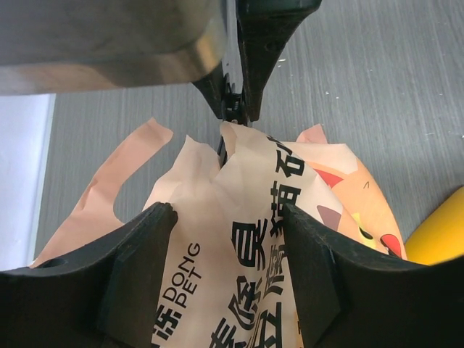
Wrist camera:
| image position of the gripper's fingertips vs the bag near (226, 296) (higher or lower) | higher |
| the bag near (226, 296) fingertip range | 4 cm |
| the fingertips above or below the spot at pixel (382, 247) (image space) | above |
